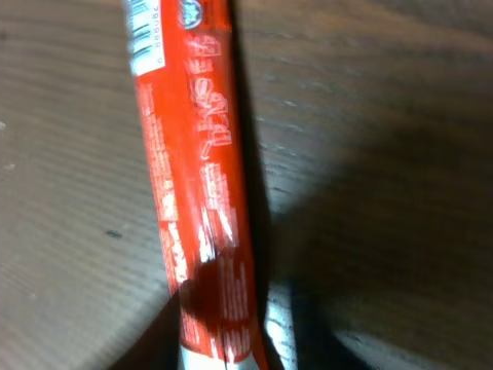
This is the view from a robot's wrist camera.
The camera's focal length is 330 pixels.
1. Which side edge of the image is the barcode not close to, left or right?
Right
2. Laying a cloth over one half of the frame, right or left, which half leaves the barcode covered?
Left
